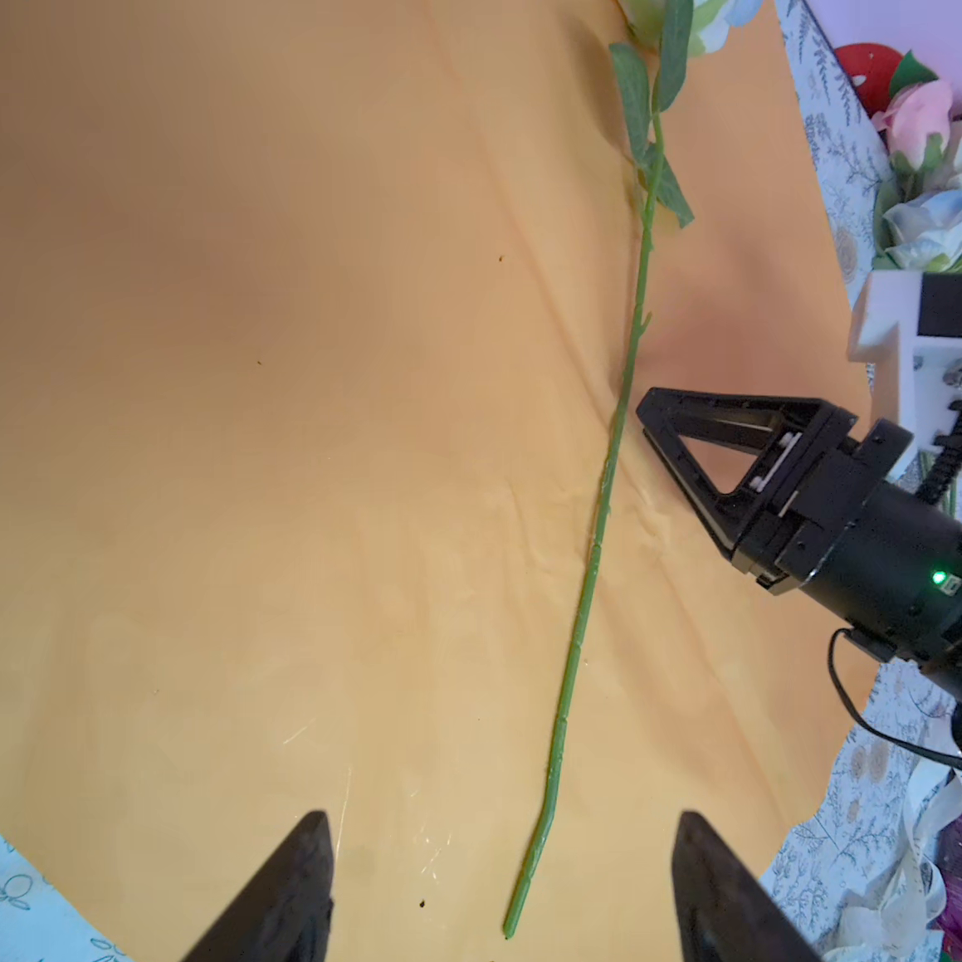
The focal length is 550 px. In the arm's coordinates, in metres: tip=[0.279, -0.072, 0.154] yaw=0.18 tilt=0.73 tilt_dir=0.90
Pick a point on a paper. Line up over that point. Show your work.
Paper: at (183, 288)
Where the gripper would land: (290, 661)
Error right in the image ~ -0.035 m
Error up in the image ~ 0.123 m
Image right, in the arm's axes = (cos(yaw), sin(yaw)) = (cos(0.18), sin(0.18)) = (0.984, 0.179)
Image up, in the arm's axes = (-sin(yaw), cos(yaw)) = (-0.179, 0.984)
Move = error right * image right + error up * image up = -0.035 * (0.984, 0.179) + 0.123 * (-0.179, 0.984) = (-0.056, 0.115) m
New position = tip + move = (0.279, -0.072) + (-0.056, 0.115) = (0.223, 0.043) m
Length of the move = sqrt((-0.056)**2 + 0.115**2) = 0.128 m
Already lined up (within 0.02 m)? 0.128 >= 0.02, so no
